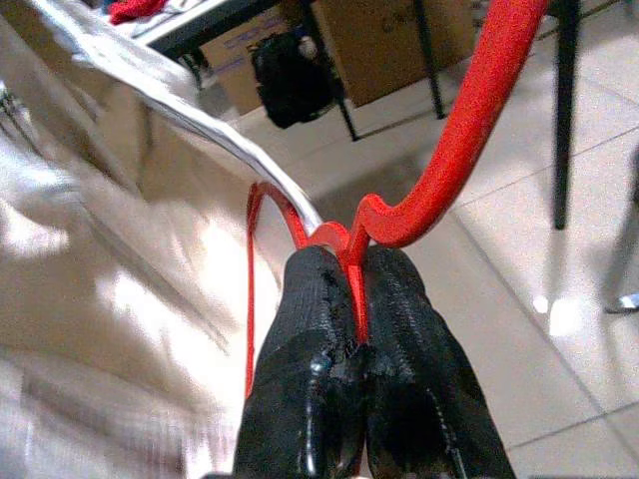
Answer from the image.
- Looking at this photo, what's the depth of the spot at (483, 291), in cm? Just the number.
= 84.6
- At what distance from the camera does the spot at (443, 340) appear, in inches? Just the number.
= 2.5
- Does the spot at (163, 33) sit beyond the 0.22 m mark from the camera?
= Yep
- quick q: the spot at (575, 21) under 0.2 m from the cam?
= Nope
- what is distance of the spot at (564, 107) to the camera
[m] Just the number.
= 0.682
